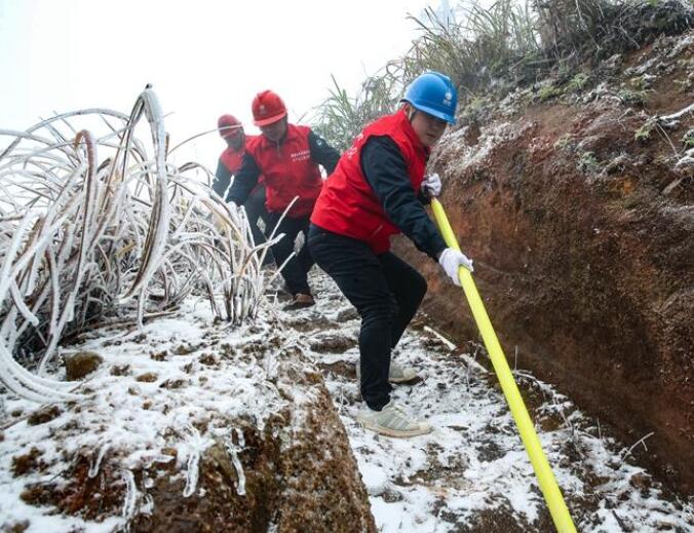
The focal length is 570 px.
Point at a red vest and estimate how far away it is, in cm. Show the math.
Position in the image: (356, 192)
Endpoints: (340, 233), (407, 116)
Apparent size = √((407 - 340)² + (233 - 116)²) = 135 px
Real size ≈ 54.1 cm
Distance = focal length × real size / apparent size = 570 × 54.1 / 135 = 228.4 cm
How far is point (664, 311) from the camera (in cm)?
178.5
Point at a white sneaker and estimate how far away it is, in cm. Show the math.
Position in the image: (391, 421)
Endpoints: (356, 415), (430, 429)
Apparent size = √((430 - 356)² + (429 - 415)²) = 75 px
Real size ≈ 28.1 cm
Distance = focal length × real size / apparent size = 570 × 28.1 / 75 = 213.6 cm
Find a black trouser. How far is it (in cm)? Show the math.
Position in the image: (372, 302)
Endpoints: (351, 238), (386, 403)
Apparent size = √((386 - 351)² + (403 - 238)²) = 169 px
Real size ≈ 67.3 cm
Distance = focal length × real size / apparent size = 570 × 67.3 / 169 = 227.0 cm
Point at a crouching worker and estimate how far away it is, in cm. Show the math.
Position in the image: (368, 229)
Endpoints: (371, 426), (417, 78)
Apparent size = √((417 - 371)² + (426 - 78)²) = 351 px
Real size ≈ 138.3 cm
Distance = focal length × real size / apparent size = 570 × 138.3 / 351 = 224.6 cm
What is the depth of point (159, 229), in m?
1.181
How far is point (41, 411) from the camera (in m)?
1.056
